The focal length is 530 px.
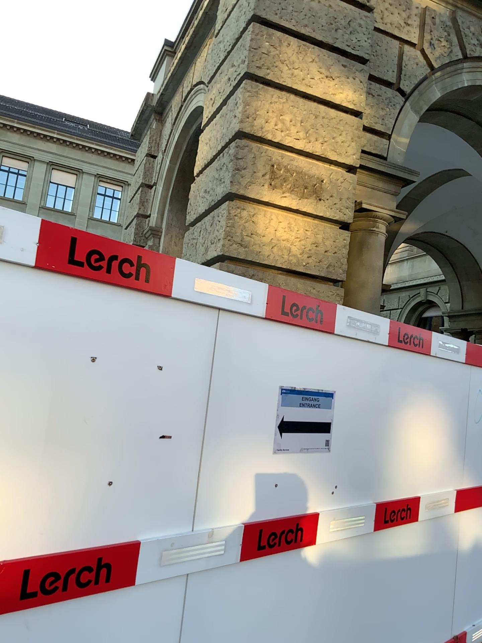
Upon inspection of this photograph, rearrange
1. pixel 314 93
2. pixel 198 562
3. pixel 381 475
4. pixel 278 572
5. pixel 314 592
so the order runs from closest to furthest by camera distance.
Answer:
pixel 198 562
pixel 278 572
pixel 314 592
pixel 381 475
pixel 314 93

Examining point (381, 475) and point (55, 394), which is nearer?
point (55, 394)

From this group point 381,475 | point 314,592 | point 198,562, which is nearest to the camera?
point 198,562

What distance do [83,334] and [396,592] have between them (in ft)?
8.24

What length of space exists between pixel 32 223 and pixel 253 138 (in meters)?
3.09

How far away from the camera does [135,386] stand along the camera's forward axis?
1.85 meters

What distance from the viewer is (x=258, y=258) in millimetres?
4301

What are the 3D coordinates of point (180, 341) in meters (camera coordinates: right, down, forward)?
(-0.22, 0.10, 1.99)

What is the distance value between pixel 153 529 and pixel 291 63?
3.99 m

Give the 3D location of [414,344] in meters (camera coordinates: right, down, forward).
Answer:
(1.04, 0.18, 3.20)

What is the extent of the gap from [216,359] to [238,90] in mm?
3111

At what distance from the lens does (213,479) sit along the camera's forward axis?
6.95 feet

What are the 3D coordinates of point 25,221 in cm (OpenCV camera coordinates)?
(-62, -27, 154)

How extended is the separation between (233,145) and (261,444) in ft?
9.32

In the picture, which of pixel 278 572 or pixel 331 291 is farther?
pixel 331 291

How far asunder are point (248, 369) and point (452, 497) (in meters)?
2.19

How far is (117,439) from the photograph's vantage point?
1.81m

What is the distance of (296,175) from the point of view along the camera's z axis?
14.7 feet

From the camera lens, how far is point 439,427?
345 centimetres

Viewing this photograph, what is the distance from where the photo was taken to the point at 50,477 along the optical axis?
164 cm

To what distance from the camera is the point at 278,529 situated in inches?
92.7

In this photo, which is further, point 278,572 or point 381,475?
point 381,475

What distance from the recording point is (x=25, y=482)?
1.58 meters
